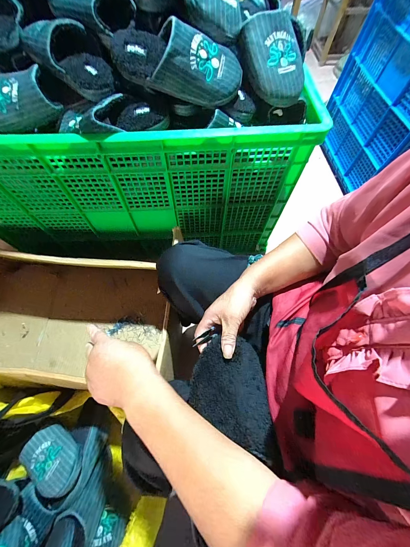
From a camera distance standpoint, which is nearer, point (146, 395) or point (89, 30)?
point (146, 395)

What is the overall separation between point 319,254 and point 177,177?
1.317 feet

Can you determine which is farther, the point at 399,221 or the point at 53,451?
the point at 53,451

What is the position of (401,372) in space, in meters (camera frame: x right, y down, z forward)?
(0.152, 0.076, 0.173)

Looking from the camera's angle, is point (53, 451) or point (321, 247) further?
point (53, 451)

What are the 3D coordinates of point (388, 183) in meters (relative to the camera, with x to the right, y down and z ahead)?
(0.209, -0.102, 0.255)

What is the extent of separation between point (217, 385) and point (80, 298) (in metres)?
0.678

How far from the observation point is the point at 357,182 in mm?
1023

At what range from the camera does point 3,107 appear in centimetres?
44.3

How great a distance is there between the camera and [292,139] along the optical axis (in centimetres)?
50.7

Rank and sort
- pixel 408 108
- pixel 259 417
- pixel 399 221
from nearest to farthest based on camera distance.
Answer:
pixel 399 221 < pixel 259 417 < pixel 408 108

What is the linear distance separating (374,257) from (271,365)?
8.45 inches

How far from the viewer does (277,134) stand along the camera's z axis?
0.484 metres

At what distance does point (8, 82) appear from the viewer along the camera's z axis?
17.60 inches

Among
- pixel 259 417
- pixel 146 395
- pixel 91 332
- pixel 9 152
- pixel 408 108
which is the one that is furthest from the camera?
pixel 408 108

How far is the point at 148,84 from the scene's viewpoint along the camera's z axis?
45.7 cm

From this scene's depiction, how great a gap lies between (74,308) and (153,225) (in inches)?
16.59

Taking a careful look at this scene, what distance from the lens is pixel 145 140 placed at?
0.469 metres

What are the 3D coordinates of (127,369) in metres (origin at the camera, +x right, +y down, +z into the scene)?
(-0.098, 0.122, 0.285)

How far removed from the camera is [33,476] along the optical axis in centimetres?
52.5

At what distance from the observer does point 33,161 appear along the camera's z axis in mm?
516

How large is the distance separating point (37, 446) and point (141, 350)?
0.525 metres

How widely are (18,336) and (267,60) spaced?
3.543 feet
